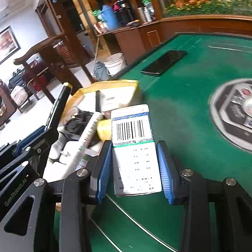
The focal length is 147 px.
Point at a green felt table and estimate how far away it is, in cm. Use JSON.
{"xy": [229, 164], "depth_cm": 16.1}
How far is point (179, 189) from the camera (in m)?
0.07
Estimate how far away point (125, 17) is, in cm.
150.5
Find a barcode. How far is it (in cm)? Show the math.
Pixel: (130, 129)
Edge pixels: (116, 132), (143, 128)
Size in the image = √((143 - 116)² + (132 - 128)²) = 27 px
Physical size ≈ 2.3 cm
Distance from the camera = focal length × physical size / size in the image = 147 × 2.3 / 27 = 12.5 cm
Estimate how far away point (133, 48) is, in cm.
165.8
